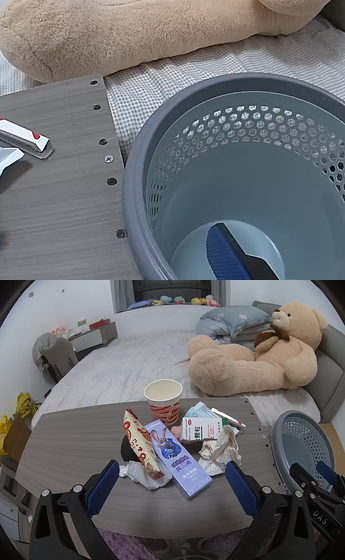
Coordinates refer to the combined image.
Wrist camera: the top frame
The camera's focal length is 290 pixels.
Looking through the camera, the flat red-and-white packet seen at (19, 133) is about 9.6 inches away.
The depth gap between the grey perforated bin seen at (271, 194) and the farther spot at pixel (121, 11) is 3.0 inches.
The spot at pixel (30, 185) sits 8.8 inches from the camera.
The direct distance between the flat red-and-white packet seen at (19, 133) and the grey perforated bin seen at (271, 194) works out to 12.7 inches.
From the look of it, the spot at pixel (238, 109) is 12.4 inches from the camera.
